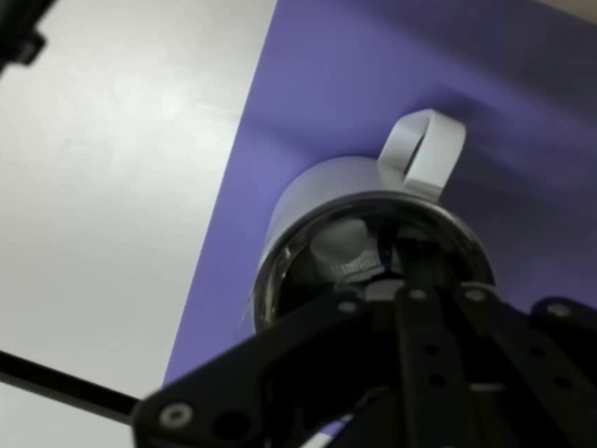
What's the distance from my viewpoint to the point at x=297, y=83 in millimetres? Number only. Answer: 250
Say which is more distant from the camera: the point at x=385, y=186 or the point at x=188, y=358. Answer: point at x=188, y=358
is the handle located at x=439, y=149 closer than 300 mm to the camera Answer: yes
